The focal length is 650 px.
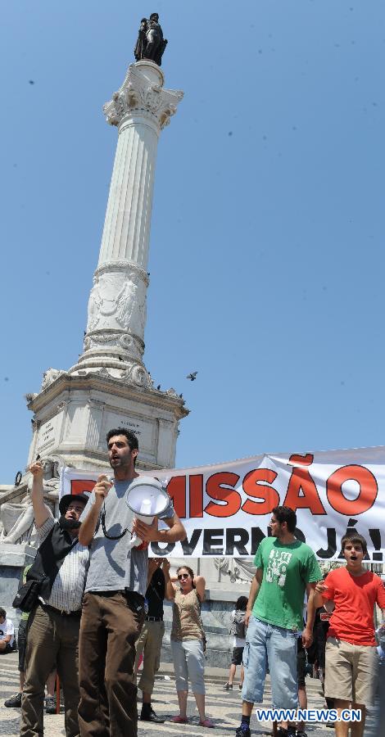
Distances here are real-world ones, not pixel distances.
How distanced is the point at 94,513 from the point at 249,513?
12.8ft

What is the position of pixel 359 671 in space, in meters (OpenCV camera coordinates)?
(1.32, 2.39, 5.10)

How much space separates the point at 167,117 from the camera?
29.0 metres

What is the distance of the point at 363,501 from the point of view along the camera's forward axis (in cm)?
709

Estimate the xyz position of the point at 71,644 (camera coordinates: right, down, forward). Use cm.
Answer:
(-85, 194, 452)

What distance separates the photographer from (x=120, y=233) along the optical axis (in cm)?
2573

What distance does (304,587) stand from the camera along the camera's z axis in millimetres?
5348

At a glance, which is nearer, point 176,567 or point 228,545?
point 228,545

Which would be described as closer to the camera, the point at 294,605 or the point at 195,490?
the point at 294,605

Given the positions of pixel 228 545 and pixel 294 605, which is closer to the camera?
pixel 294 605

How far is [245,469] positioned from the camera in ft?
25.7

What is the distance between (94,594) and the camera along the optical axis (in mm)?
3967

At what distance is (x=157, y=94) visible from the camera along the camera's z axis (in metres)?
28.1

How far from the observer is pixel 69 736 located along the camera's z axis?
4.25 m

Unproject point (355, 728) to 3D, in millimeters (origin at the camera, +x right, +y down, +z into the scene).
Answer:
(1256, 2768, 4961)

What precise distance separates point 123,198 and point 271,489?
2083 centimetres

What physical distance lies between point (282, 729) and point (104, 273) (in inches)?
852

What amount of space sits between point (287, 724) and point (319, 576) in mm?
1132

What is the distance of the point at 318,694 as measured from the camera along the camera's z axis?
33.3 feet

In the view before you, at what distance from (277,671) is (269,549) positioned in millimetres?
933

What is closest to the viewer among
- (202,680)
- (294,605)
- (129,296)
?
(294,605)

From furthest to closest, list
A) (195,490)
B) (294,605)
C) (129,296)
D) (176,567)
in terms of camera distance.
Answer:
(129,296), (176,567), (195,490), (294,605)

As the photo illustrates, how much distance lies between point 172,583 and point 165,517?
3.86 m
